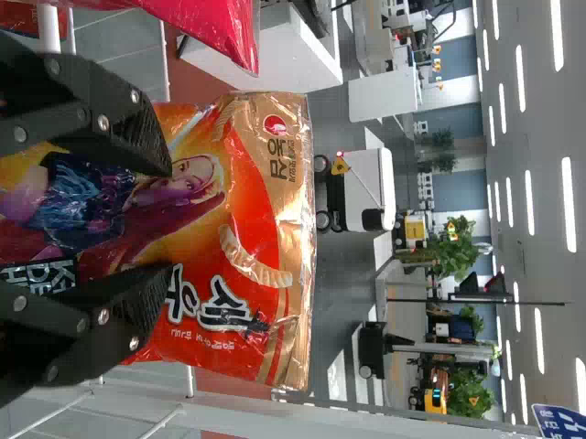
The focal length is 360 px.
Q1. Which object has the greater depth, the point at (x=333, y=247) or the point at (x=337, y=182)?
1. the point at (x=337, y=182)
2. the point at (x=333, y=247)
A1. 2

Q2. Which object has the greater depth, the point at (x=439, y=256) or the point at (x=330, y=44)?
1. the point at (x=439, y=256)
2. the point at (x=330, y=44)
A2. 1

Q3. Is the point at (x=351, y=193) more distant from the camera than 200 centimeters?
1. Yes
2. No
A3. 1

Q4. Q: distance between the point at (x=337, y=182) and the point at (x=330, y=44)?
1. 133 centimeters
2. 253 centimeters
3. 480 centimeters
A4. 1

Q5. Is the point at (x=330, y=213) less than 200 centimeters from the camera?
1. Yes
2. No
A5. 2

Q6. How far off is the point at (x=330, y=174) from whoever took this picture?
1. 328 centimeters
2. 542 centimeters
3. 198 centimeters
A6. 1

